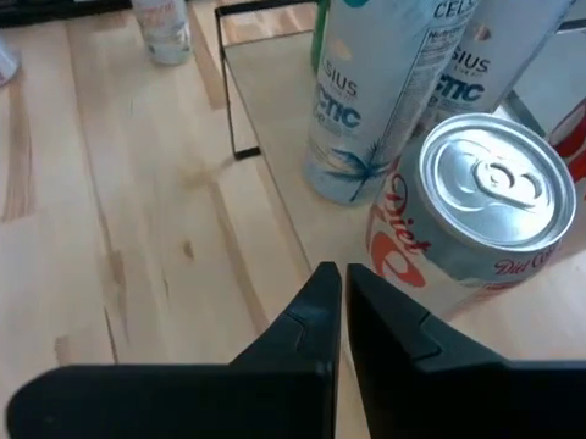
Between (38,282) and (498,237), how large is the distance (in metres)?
0.39

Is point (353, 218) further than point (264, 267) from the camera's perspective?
No

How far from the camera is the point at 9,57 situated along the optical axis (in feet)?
1.50

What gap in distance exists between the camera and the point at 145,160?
1.433ft

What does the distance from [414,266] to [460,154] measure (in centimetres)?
4.2

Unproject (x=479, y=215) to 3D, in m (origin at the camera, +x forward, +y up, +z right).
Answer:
(0.122, 0.001, 0.059)

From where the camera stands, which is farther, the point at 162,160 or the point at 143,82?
the point at 143,82

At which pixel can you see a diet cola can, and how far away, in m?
(480,214), 0.123 m

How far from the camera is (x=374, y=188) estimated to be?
240 millimetres

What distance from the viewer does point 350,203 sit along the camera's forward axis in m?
0.25

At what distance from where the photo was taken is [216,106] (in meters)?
0.48

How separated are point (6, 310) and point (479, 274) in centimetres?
39.5

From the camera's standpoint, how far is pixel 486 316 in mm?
231

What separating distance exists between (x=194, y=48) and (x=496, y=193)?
48.5 cm

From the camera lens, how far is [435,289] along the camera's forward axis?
0.14 metres

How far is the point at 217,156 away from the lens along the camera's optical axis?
1.460ft

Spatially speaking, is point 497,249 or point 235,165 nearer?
point 497,249

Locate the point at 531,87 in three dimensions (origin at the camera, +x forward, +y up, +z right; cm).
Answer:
(169.5, 58.8, 106.1)
